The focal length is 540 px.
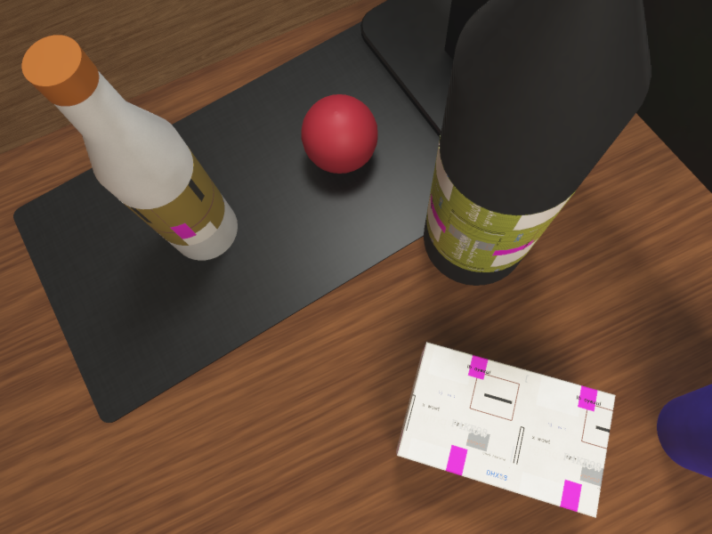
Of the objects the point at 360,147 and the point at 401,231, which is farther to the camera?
the point at 401,231

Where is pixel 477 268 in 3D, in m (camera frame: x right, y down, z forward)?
(0.093, 0.001, 0.409)

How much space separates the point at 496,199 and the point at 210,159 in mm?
308

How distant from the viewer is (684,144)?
352 millimetres

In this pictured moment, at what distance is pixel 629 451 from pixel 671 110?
25.2 centimetres

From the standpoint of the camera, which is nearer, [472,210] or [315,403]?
[472,210]

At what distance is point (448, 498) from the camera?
0.411 meters

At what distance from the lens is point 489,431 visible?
360 millimetres

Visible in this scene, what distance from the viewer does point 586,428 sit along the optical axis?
357mm

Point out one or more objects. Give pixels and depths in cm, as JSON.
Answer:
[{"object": "bottle", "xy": [133, 151], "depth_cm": 32.2}, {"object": "ball", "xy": [339, 133], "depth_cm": 43.5}, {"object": "box", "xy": [508, 428], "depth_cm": 36.0}]

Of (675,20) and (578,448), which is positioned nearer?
(675,20)

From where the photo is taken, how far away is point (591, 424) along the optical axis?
35.8 cm

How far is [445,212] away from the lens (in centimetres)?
35.6

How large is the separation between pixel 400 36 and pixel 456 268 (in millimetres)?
246

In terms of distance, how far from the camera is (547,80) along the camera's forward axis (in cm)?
21.4

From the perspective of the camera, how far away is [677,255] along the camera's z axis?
1.494ft

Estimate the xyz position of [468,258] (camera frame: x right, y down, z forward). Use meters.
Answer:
(0.083, -0.006, 0.394)
